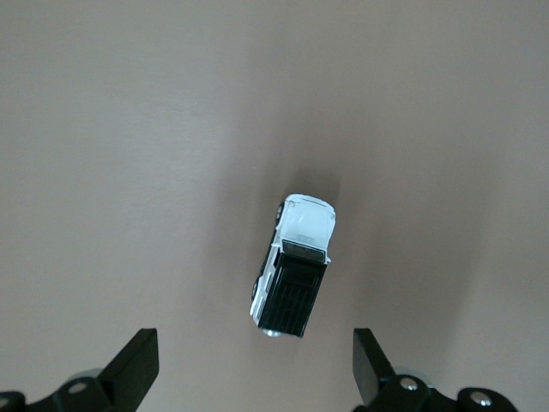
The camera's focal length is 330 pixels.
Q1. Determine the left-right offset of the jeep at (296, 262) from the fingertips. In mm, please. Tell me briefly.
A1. Looks like 26 mm to the right.

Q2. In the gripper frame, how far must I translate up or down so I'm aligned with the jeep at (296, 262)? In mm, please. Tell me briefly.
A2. It's 7 mm up.

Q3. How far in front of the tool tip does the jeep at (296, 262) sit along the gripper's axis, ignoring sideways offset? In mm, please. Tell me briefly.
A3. 121 mm.

